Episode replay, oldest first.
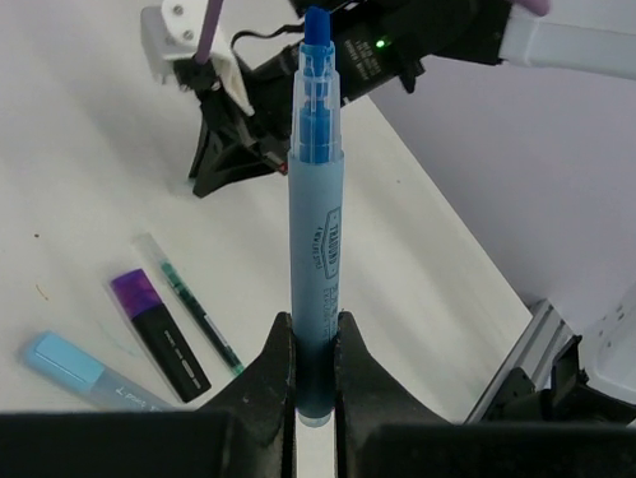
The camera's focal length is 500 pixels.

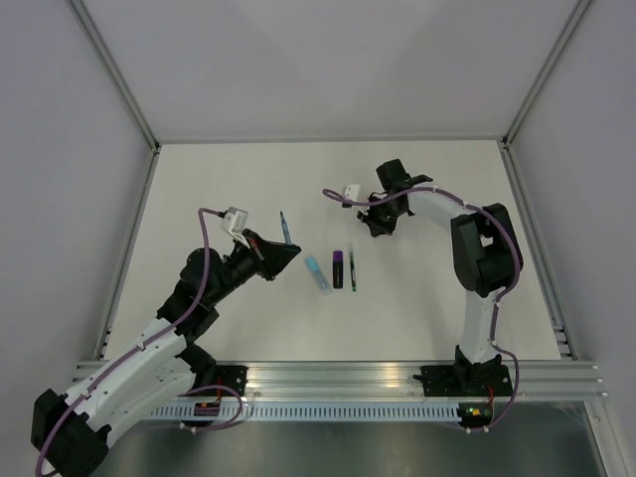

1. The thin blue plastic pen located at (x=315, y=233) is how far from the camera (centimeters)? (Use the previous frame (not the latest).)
~10.2 cm
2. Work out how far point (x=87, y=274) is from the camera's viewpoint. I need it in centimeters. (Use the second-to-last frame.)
~36.4 cm
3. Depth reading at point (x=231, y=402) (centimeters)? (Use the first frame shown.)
~8.2 cm
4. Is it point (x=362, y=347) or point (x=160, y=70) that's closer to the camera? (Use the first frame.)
Point (x=362, y=347)
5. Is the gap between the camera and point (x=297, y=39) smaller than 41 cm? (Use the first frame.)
No
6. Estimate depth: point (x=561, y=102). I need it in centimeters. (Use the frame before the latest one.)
~70.3 cm
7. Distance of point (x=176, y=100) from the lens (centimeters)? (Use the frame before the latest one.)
~52.4 cm
